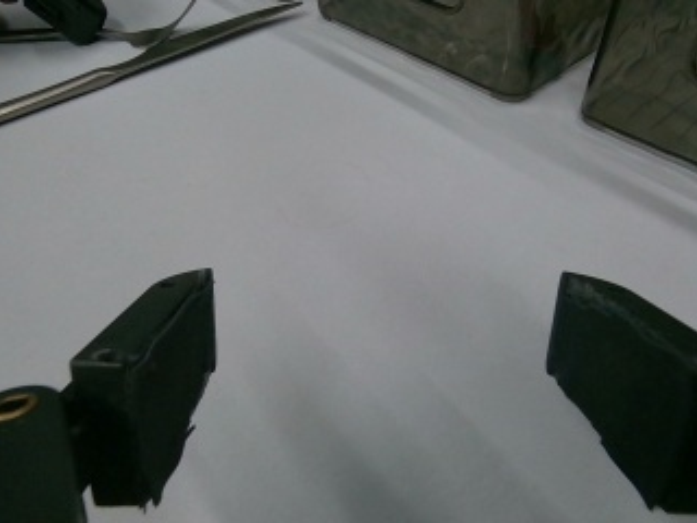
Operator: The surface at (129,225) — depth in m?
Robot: The depth of the surface at (129,225) is 0.190 meters.
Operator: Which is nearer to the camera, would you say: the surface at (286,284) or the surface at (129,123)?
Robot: Between the surface at (286,284) and the surface at (129,123), the one that comes first in depth is the surface at (286,284).
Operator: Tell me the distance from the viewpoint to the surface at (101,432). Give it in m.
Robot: The distance between the camera and the surface at (101,432) comes out to 0.063 meters.
